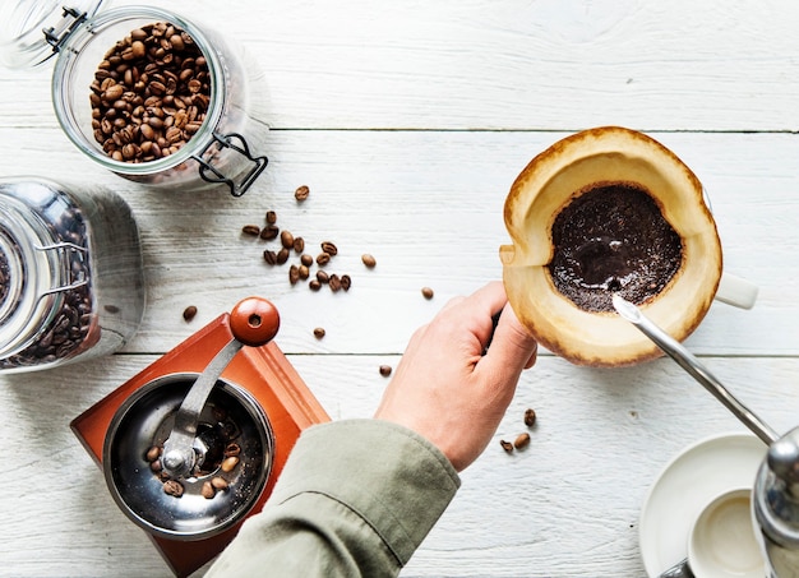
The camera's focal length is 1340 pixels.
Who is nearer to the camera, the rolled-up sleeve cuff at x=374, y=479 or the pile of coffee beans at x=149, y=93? rolled-up sleeve cuff
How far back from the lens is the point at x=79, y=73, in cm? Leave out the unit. 91.7
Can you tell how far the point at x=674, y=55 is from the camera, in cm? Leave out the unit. 96.4
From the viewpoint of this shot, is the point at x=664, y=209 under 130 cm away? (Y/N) Y.
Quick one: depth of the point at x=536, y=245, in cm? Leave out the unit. 76.5
